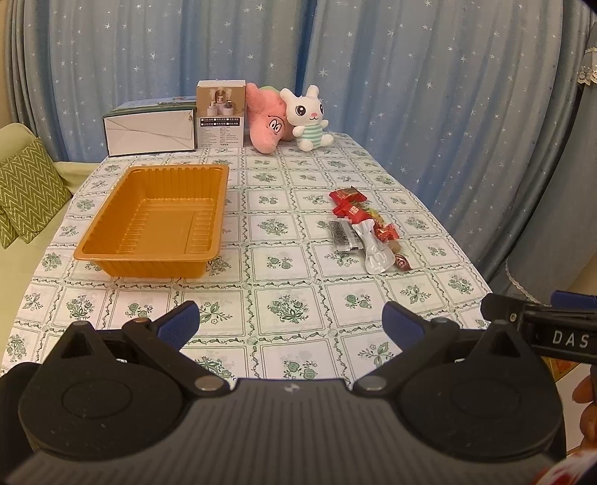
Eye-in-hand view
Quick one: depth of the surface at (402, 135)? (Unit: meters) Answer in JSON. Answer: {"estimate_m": 1.006}
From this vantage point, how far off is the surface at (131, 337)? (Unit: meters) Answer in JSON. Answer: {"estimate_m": 0.075}
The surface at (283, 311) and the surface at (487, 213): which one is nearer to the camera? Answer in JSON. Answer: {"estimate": "surface at (283, 311)"}
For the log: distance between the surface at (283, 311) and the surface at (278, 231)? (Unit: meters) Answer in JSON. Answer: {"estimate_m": 0.172}
